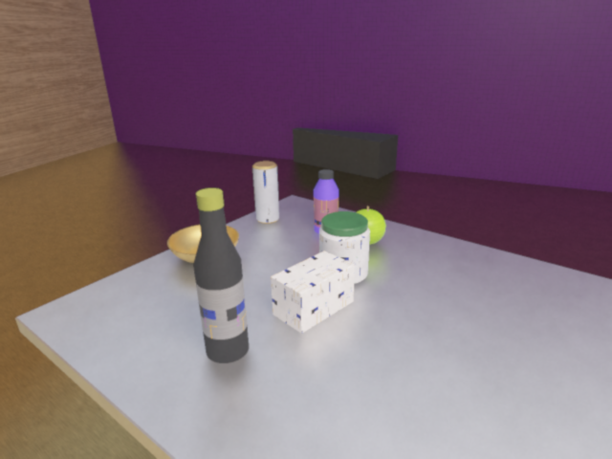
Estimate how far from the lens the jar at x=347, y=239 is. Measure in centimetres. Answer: The camera is separated from the jar at x=347, y=239 by 70.9 centimeters.
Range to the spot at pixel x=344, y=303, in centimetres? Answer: The estimated depth of the spot at pixel x=344, y=303 from the camera is 68.8 centimeters.
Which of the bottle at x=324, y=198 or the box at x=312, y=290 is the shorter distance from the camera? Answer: Between the bottle at x=324, y=198 and the box at x=312, y=290, the one that comes first in depth is the box.
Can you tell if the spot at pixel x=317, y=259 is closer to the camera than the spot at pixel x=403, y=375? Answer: No.
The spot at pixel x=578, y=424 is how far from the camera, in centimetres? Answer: From where the picture was taken, the spot at pixel x=578, y=424 is about 48.2 centimeters away.
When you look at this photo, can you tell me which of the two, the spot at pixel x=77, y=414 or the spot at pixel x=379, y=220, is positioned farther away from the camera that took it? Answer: Out of the spot at pixel x=77, y=414 and the spot at pixel x=379, y=220, the one further from the camera is the spot at pixel x=77, y=414.
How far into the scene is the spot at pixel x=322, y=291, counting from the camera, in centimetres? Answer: The range from the camera to the spot at pixel x=322, y=291 is 63.7 centimeters.
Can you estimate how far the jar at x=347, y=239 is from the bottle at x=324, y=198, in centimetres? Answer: Measured in 3D, the distance from the bottle at x=324, y=198 to the jar at x=347, y=239 is 21.0 centimeters.
